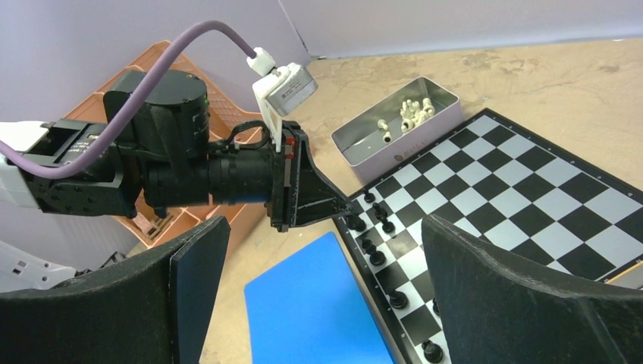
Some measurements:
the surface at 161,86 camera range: 24.0cm.
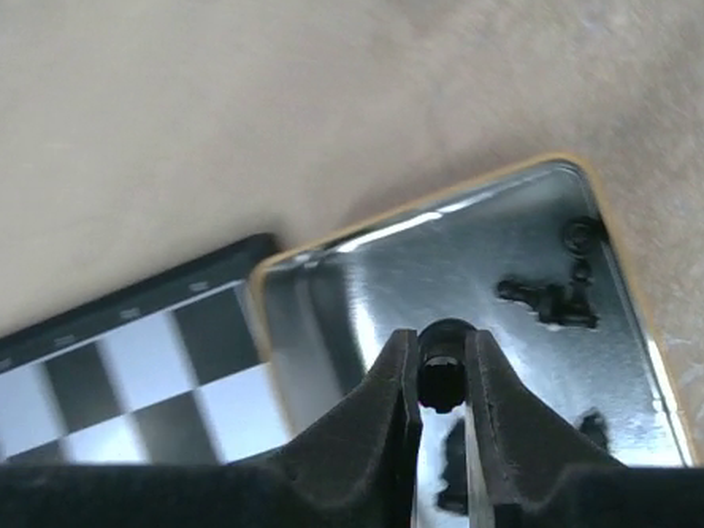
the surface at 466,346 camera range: 12.9cm.
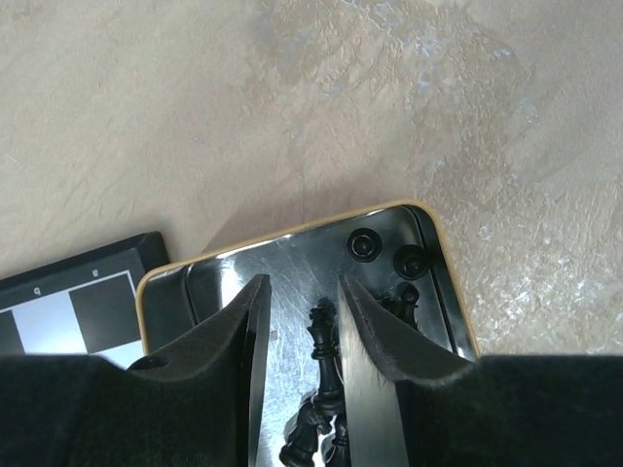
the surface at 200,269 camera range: 20.1cm.
